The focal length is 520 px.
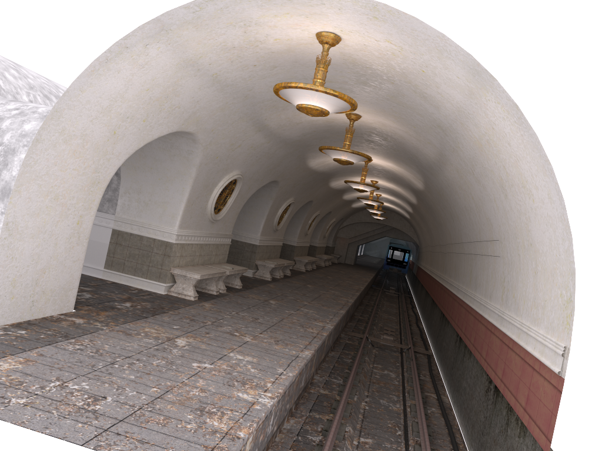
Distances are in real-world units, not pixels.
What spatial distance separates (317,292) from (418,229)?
14.2 metres

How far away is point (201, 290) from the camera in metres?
10.9

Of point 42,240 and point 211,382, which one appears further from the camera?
point 42,240

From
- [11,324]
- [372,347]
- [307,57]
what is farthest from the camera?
[372,347]

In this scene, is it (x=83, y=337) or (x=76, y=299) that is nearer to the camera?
(x=83, y=337)

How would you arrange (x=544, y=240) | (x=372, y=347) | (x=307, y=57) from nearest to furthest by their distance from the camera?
(x=544, y=240)
(x=307, y=57)
(x=372, y=347)

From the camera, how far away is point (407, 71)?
629cm

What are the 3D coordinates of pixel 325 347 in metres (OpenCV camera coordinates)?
(0.44, 2.21, 9.38)

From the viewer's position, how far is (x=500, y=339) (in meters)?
7.00

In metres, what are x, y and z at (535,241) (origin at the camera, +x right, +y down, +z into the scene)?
(2.53, 0.17, 5.63)

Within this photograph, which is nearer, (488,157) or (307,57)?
(488,157)

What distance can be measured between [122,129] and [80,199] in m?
1.04

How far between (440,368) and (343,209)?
51.9ft

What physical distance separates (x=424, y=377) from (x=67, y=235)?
8623mm

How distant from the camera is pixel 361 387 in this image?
10.2 meters

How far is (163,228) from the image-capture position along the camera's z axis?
9.74 meters

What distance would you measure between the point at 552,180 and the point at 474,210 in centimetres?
455

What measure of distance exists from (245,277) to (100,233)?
5744 mm

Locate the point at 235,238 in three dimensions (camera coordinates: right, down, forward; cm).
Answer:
(-198, 40, 1574)

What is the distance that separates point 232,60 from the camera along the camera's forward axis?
6713 millimetres

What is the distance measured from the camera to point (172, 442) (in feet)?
12.6

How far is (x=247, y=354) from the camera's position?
6739 mm

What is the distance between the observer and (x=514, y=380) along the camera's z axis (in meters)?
5.90
